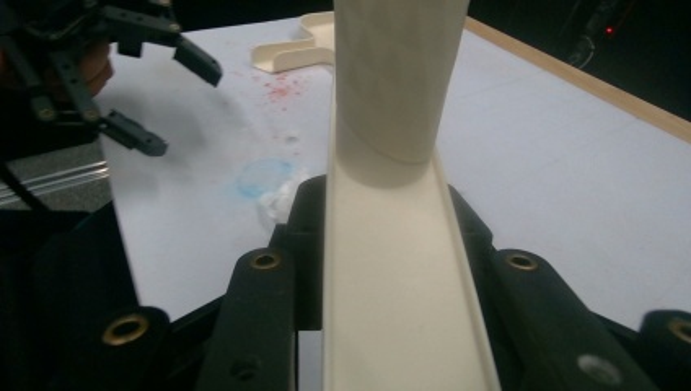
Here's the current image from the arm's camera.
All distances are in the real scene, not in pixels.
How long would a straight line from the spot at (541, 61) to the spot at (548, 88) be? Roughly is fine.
About 12 cm apart.

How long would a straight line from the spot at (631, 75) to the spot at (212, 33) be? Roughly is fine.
About 177 cm apart.

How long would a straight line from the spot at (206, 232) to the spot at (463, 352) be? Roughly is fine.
About 21 cm apart.

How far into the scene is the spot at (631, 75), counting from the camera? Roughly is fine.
Around 150 cm.

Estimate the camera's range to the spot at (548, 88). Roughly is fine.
It's 42 cm away.

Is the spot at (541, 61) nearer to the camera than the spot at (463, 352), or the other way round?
The closer one is the spot at (463, 352).

